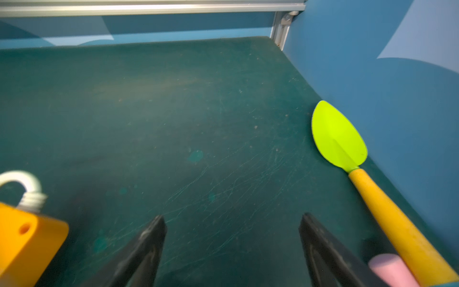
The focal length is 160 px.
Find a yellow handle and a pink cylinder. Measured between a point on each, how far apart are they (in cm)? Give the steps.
Yellow handle: pixel (394, 219), depth ≈ 15.8 cm
Pink cylinder: pixel (389, 271), depth ≈ 13.8 cm
Difference in the image plane ≈ 4.1 cm
Depth difference = 15.8 - 13.8 = 2.0 cm
Distance = √(difference in the image plane² + depth difference²) = √(4.1² + 2.0²) = 4.6 cm
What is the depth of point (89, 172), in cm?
19.1
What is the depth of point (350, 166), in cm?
21.3
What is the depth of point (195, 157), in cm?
21.2
